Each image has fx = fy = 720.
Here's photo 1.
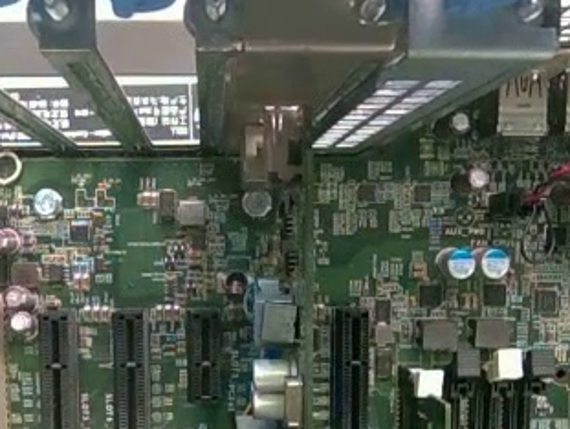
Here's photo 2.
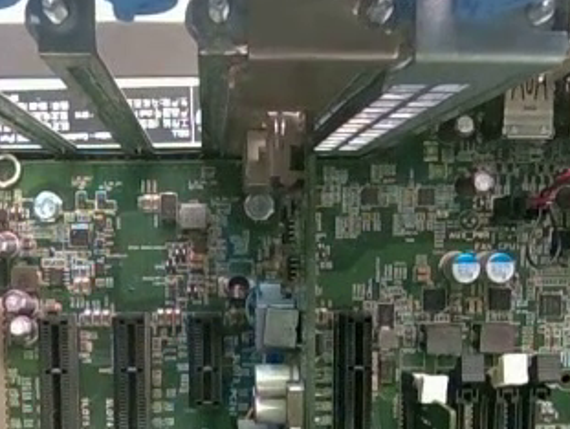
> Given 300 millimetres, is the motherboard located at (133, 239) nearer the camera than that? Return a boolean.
True
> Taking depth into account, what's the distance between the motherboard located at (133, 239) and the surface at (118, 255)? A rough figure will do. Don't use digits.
Six millimetres
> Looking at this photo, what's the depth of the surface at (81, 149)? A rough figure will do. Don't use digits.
One hundred ninety-three millimetres
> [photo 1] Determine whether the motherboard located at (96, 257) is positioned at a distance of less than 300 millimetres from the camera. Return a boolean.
True
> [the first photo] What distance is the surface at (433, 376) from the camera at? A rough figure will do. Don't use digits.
One hundred ninety millimetres
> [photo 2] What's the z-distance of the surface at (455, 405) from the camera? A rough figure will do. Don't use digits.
One hundred ninety-eight millimetres
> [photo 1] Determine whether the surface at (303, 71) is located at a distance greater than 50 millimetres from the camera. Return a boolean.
True
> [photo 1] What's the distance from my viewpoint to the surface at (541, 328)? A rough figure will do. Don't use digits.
Two hundred twelve millimetres
